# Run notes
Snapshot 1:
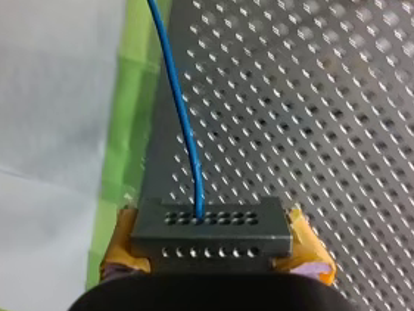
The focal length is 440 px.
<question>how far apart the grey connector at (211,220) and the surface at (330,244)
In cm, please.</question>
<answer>31.5</answer>
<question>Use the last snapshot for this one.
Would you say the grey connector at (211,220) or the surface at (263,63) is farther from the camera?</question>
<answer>surface at (263,63)</answer>
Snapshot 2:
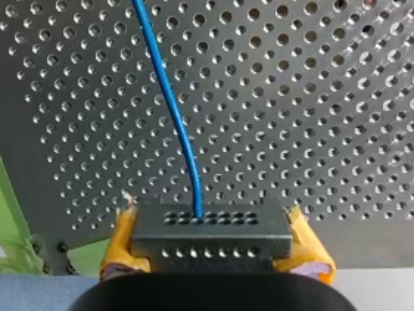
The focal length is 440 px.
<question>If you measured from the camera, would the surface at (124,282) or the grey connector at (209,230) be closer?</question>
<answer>surface at (124,282)</answer>
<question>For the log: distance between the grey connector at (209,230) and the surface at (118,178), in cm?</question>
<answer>30.7</answer>
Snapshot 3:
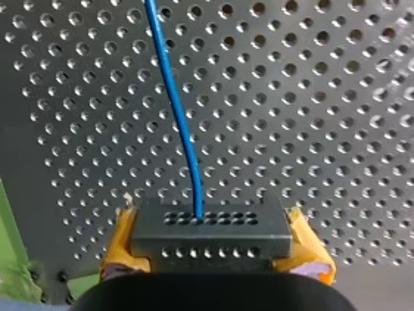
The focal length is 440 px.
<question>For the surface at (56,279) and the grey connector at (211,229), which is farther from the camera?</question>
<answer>surface at (56,279)</answer>
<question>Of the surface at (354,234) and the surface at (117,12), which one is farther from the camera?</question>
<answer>surface at (354,234)</answer>
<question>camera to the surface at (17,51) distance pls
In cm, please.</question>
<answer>31.3</answer>
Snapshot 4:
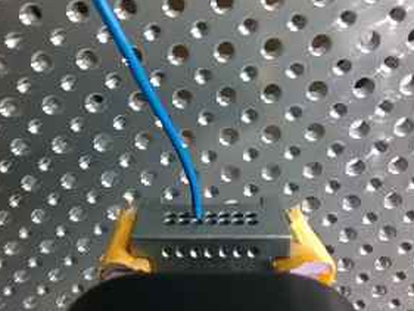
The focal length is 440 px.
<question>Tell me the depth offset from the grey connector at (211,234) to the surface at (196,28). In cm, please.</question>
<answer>7.6</answer>
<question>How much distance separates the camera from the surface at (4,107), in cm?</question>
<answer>20.8</answer>
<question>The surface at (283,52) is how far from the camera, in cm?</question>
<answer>19.2</answer>
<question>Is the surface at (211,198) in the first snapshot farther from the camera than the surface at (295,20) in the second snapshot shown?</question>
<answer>Yes</answer>
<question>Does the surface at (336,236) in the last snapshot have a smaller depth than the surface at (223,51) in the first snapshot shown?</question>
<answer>Yes</answer>
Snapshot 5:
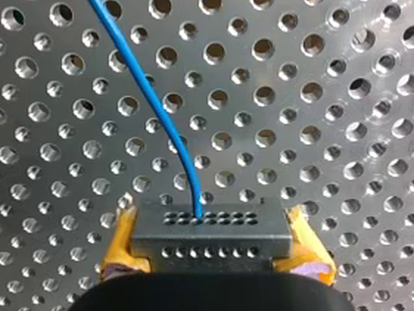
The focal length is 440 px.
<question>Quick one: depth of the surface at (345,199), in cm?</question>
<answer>21.7</answer>
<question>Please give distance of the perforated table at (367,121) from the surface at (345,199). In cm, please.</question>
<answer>4.1</answer>
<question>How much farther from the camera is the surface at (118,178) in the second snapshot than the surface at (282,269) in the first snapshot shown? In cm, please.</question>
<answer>29.8</answer>
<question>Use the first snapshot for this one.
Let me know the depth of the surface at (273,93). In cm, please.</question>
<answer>37.7</answer>
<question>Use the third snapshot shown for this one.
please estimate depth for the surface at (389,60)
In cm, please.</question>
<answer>29.2</answer>
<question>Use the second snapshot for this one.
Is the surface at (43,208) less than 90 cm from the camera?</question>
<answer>Yes</answer>
